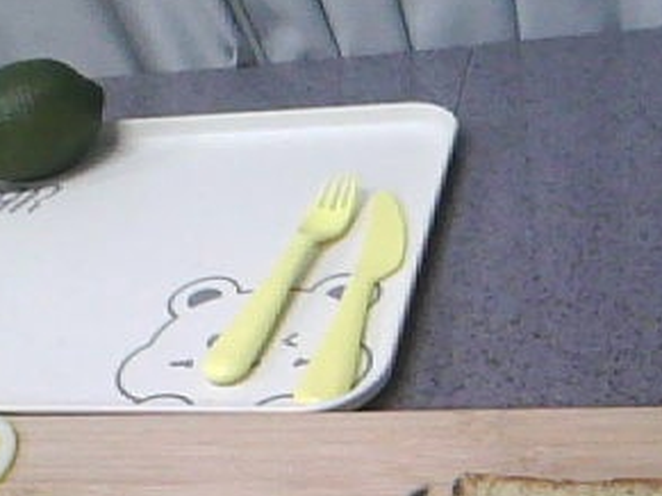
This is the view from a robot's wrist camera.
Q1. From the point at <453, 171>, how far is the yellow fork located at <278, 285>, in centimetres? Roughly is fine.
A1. 13

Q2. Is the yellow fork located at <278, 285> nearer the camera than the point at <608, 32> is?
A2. yes

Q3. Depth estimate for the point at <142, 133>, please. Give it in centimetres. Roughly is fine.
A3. 70

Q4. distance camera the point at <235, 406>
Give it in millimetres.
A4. 462

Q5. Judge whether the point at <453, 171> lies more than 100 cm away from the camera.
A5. no

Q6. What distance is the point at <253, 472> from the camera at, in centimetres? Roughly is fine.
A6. 41

